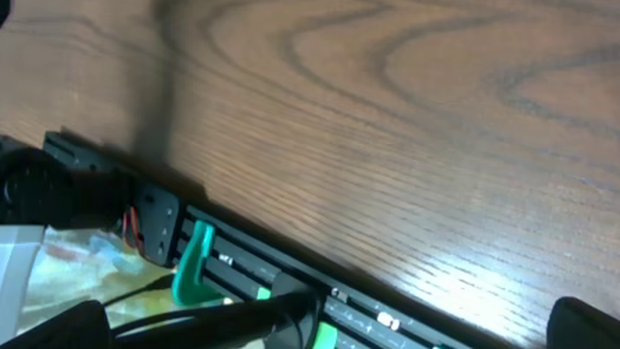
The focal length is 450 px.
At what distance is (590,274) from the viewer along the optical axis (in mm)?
256

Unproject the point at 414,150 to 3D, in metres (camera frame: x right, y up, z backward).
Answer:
(0.075, 0.018, -0.323)

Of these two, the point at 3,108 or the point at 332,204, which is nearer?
the point at 332,204

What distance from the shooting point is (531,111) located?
0.915ft

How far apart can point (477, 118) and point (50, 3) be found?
0.649m

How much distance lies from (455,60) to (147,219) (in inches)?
12.68

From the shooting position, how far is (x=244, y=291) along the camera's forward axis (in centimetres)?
38.5

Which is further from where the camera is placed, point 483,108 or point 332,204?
point 332,204

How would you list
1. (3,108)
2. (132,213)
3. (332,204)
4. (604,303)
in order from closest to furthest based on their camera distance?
(604,303) < (332,204) < (132,213) < (3,108)

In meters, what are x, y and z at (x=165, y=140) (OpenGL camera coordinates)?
(-0.155, 0.037, -0.489)

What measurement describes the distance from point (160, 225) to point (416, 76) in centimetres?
27.6

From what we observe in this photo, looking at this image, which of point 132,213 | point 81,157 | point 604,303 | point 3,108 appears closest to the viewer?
point 604,303

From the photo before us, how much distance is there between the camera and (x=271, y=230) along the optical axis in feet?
1.299

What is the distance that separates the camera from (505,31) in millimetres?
291

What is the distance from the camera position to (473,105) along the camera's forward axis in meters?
0.300

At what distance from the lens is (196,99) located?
1.517 ft

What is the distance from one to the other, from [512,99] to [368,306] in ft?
0.563

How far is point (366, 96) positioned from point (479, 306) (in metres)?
0.172

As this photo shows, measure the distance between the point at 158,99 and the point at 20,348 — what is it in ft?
1.498

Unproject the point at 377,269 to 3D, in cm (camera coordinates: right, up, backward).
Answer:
(5.1, -7.1, -33.5)

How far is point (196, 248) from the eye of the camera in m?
0.404

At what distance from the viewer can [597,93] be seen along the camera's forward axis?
0.847 ft
